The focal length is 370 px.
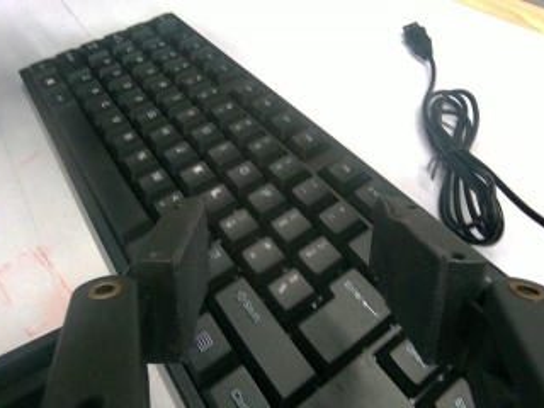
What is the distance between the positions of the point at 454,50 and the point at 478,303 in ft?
0.93

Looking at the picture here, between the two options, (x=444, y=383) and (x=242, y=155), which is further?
(x=242, y=155)

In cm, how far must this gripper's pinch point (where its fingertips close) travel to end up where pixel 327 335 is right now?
4.6

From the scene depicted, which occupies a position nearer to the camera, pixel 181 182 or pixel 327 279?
pixel 327 279

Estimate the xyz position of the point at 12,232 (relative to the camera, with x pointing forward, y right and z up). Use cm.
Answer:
(18.8, -13.7, -1.5)

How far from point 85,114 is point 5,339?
0.14m

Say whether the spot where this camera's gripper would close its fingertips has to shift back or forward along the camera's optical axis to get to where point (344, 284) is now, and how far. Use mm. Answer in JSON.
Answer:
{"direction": "forward", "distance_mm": 32}

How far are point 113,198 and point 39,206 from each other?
5.4cm

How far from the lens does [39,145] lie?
0.753 ft

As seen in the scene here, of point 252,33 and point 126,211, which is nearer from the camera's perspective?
point 126,211

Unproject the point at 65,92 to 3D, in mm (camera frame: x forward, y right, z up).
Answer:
(234, -135, 73)

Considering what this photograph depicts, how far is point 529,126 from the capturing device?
237 millimetres

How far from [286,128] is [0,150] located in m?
0.18

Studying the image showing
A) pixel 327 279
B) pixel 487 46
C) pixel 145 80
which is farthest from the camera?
pixel 487 46

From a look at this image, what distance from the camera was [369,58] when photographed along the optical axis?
28.6 centimetres

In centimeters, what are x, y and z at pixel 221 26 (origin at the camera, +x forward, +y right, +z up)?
(32.3, -4.4, 15.7)

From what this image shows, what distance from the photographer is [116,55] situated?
261 mm

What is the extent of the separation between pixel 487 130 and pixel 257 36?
0.623 ft

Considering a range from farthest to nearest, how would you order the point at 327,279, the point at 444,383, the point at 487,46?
the point at 487,46, the point at 327,279, the point at 444,383

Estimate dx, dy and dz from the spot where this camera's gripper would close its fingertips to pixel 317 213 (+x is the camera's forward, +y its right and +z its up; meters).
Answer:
(0.056, 0.016, 0.004)

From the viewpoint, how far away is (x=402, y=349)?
12.9 cm

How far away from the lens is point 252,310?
14.0 cm

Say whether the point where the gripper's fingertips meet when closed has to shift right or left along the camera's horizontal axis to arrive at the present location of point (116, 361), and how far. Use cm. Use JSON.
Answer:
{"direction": "left", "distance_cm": 2.7}

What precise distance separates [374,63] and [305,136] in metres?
0.13

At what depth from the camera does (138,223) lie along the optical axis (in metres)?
0.17

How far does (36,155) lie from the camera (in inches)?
8.83

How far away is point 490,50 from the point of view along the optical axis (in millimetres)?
294
